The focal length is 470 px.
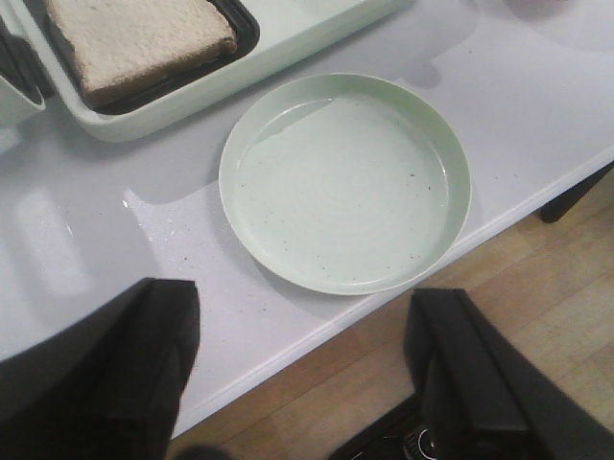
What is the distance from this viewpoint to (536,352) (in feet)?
3.624

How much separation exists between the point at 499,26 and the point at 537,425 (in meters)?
0.444

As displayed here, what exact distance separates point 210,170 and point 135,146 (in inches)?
2.54

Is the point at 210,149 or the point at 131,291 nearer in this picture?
the point at 131,291

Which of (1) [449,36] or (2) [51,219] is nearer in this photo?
(2) [51,219]

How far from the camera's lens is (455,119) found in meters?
0.393

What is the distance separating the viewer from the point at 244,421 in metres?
1.010

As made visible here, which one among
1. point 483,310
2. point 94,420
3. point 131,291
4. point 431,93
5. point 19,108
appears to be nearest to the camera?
point 94,420

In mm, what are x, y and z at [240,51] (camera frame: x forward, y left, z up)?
(342, 49, 114)

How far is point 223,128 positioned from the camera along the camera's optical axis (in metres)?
0.384

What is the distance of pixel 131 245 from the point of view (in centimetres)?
34.1

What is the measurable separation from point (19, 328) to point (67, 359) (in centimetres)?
29.1

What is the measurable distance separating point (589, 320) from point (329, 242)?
3.500ft

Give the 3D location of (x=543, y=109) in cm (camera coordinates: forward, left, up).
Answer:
(39.9, -19.8, 8.3)

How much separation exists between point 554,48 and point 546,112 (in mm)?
75

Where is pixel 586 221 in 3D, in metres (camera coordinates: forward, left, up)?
(1.251, -0.735, -0.035)

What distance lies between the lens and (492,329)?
0.094 m

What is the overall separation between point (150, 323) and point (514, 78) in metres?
0.406

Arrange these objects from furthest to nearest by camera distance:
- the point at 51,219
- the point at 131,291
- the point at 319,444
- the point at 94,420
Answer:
the point at 319,444 > the point at 51,219 > the point at 131,291 > the point at 94,420

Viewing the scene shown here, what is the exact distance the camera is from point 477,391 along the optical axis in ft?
0.256

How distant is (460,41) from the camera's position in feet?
1.409

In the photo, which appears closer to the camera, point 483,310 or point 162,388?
point 162,388

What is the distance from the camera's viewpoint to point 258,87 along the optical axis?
1.312 feet
